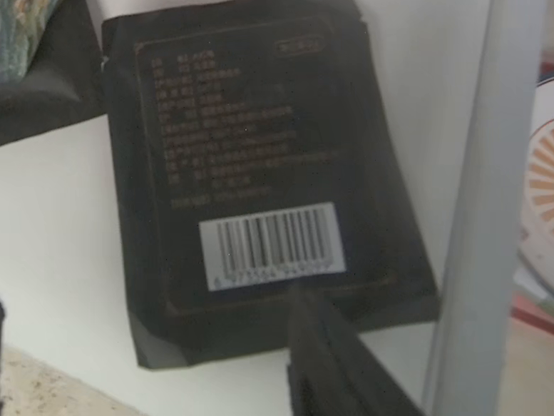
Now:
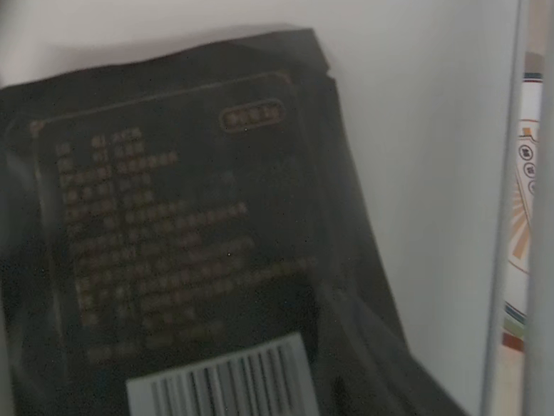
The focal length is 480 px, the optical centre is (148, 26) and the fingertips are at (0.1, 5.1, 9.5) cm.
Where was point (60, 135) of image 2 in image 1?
[154, 53]
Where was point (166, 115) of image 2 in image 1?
[232, 42]
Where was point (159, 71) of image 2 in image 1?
[227, 11]
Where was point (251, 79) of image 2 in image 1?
[298, 20]
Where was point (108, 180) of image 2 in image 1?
[189, 85]
